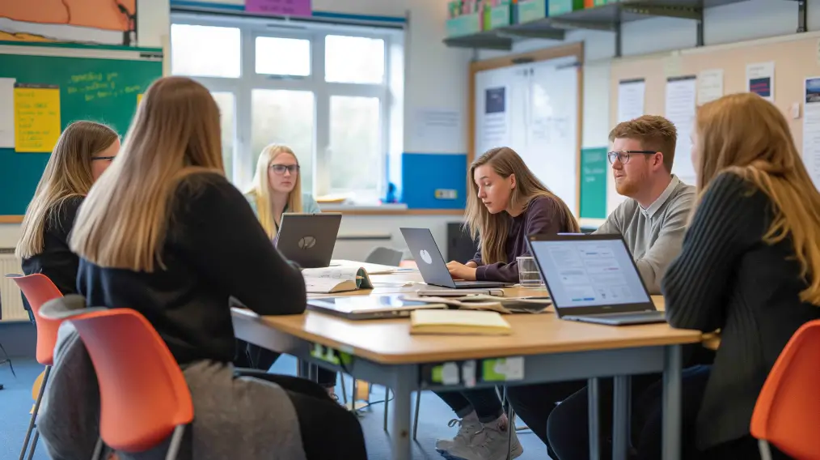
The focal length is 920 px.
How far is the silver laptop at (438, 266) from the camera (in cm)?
293.4
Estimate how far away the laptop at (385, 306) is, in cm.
219.9
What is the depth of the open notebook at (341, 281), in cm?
278.1
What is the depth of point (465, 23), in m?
6.20
